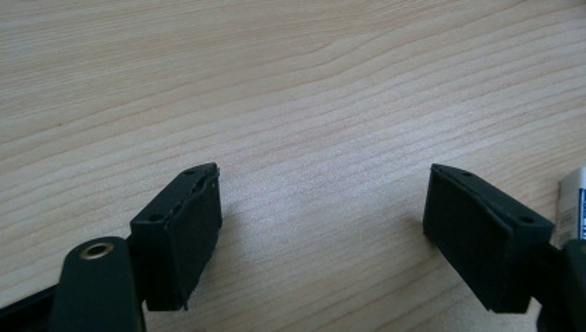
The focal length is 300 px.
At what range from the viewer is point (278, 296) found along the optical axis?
93mm

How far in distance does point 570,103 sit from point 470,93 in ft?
0.139

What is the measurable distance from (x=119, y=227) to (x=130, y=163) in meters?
0.026

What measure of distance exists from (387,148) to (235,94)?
0.070 m

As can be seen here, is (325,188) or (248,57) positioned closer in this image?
(325,188)

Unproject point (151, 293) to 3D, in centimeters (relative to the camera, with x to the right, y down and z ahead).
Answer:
(-3.2, 2.9, 6.7)

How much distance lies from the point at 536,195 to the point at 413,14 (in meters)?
0.110

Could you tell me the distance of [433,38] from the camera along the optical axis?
0.152 meters

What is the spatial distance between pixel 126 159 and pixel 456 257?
11.8 centimetres

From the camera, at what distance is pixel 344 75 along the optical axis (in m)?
0.140

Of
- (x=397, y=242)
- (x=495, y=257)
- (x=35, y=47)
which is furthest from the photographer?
(x=35, y=47)

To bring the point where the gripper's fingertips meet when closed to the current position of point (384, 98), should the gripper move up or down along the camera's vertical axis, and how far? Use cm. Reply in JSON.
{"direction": "up", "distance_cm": 3.7}

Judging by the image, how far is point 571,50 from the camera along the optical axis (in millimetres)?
147

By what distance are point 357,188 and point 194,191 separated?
0.060 metres

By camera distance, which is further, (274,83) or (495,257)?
(274,83)

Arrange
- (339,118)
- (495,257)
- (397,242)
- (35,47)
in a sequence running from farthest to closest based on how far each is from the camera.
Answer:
(35,47), (339,118), (397,242), (495,257)

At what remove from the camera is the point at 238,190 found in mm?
111

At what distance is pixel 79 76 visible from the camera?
0.460 feet

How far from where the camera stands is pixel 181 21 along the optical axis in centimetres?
16.0

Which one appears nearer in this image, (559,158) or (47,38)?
(559,158)

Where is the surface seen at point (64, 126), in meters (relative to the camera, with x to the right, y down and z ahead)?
(-0.097, -0.017, 0.126)

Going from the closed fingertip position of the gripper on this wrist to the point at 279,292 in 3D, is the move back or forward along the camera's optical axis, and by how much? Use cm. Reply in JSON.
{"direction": "back", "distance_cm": 2.0}

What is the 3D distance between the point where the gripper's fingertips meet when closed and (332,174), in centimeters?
0.7

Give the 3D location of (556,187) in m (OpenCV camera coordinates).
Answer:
(0.098, 0.008, 0.111)

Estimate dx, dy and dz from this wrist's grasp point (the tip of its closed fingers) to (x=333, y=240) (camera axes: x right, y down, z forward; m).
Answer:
(0.004, 0.018, -0.012)

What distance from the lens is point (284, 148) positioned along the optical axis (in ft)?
0.393

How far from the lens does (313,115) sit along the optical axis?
0.420 ft
